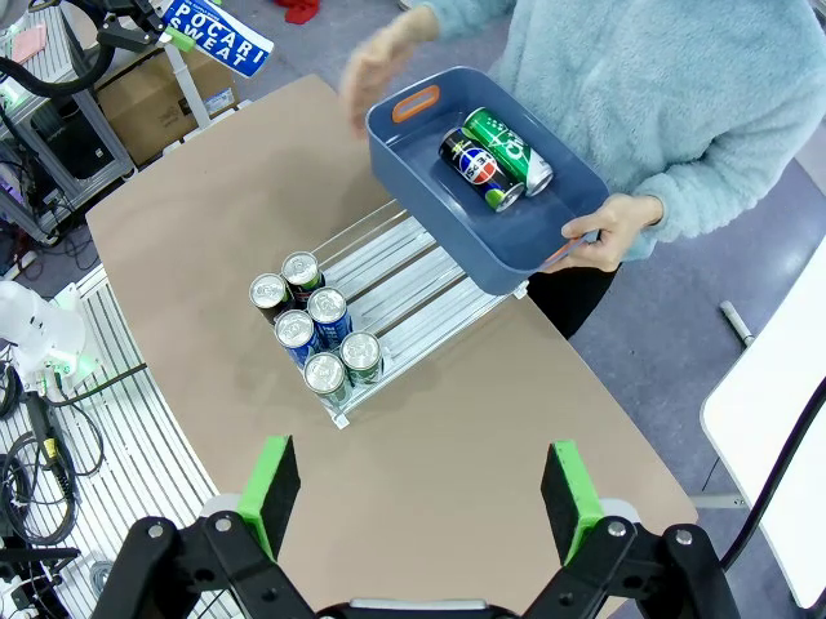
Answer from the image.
I'm about to grab the Pepsi can at column 460, row 148. How wide is it? (Unit: inches) Leave out the unit.
1.8
